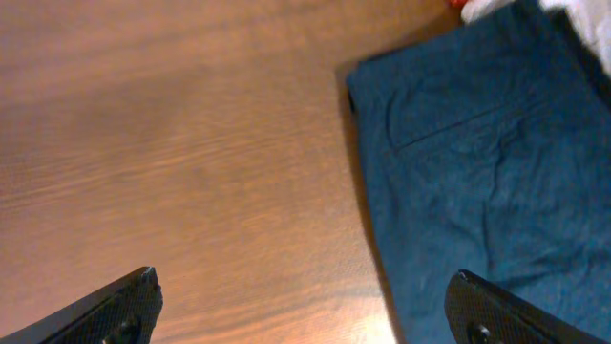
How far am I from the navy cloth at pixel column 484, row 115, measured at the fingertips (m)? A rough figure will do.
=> around 0.29 m
